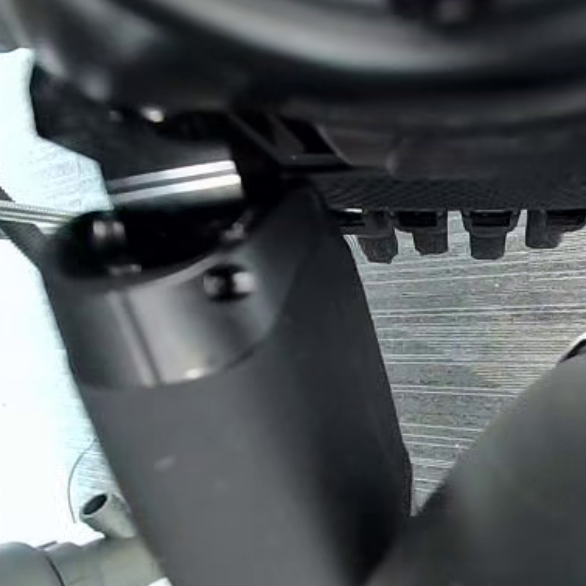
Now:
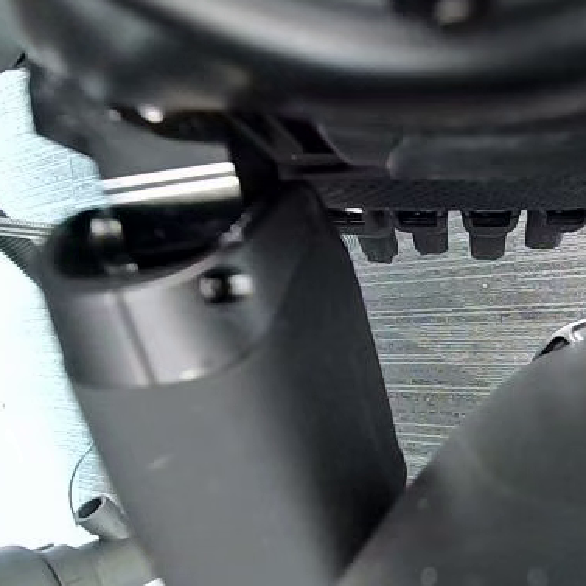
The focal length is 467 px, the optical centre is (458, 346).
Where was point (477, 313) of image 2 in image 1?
[489, 313]
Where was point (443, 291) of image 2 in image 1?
[454, 290]
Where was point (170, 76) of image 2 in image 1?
on the gripper
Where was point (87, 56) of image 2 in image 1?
on the gripper
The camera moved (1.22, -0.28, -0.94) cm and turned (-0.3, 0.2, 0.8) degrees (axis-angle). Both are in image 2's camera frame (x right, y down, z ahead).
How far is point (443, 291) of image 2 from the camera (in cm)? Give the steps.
Same point in image 1: (454, 290)
Lens distortion: small
Corrected for the turn = (454, 290) rotated by (0.3, -0.2, -0.8) degrees = (452, 288)
Parallax in x = 452 - 443 = 9 px, too small to triangulate
Estimated depth ≈ 66.9 cm
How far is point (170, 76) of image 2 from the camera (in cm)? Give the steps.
Same point in image 1: it moves with the camera, so can't triangulate
Estimated depth ≈ 4.6 cm
